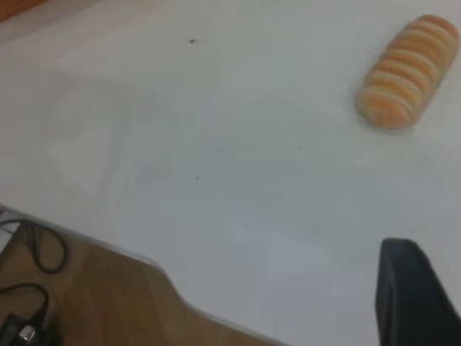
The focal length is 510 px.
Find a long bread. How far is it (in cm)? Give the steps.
Pixel: (408, 72)
Endpoints: (382, 54), (436, 89)
Apparent span = sqrt((436 - 382)**2 + (89 - 54)**2) = 64 px
True span ~ 6.3 cm
Distance from the camera = focal length * true span / apparent span = 510 * 6.3 / 64 = 50.2 cm
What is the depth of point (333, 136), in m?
0.50
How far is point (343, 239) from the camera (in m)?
0.44
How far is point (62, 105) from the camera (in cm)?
51.4
